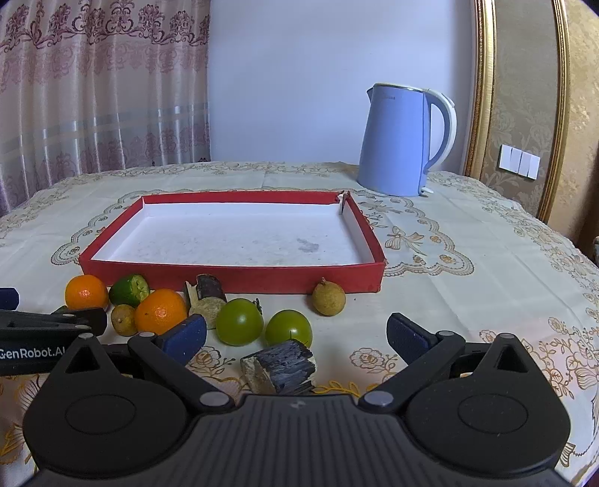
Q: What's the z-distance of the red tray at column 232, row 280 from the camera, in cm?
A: Roughly 24.2 cm from the viewpoint.
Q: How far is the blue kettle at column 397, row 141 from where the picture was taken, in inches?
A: Approximately 19.6 in.
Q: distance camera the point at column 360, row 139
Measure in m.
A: I'd estimate 1.105 m.
